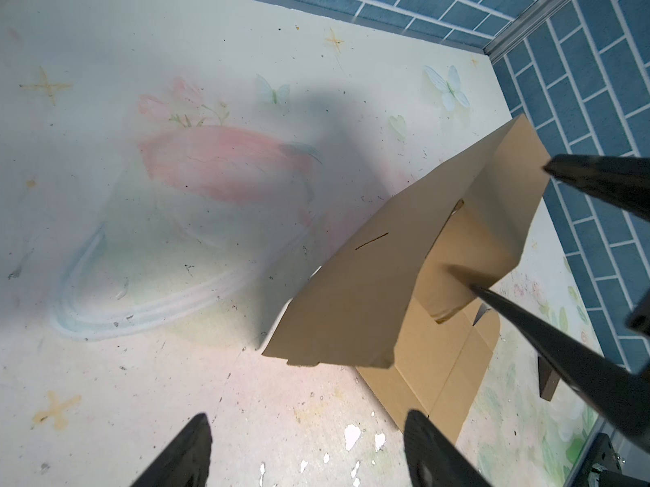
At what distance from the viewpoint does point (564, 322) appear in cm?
53.5

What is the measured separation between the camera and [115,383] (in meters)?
0.172

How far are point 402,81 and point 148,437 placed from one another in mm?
509

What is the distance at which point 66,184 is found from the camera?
18.7 centimetres

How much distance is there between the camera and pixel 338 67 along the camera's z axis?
37.5cm

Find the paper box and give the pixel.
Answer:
[370, 295]

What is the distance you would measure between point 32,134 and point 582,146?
851mm

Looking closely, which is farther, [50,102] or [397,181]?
[397,181]

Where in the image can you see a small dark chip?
(549,380)

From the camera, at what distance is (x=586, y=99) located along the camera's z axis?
59.2 centimetres

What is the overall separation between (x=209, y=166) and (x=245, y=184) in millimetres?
36

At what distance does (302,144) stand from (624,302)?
29.27 inches

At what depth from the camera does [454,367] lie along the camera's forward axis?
0.967 ft

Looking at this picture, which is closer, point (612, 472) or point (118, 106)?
point (118, 106)

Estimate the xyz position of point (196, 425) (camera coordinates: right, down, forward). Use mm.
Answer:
(-41, 54, 81)

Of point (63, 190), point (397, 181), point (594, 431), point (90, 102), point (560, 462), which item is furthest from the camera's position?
point (594, 431)

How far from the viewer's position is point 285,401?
228 mm

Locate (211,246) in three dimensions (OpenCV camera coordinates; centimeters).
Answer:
(-9.9, 0.4, 22.9)

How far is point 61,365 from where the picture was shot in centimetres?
16.0
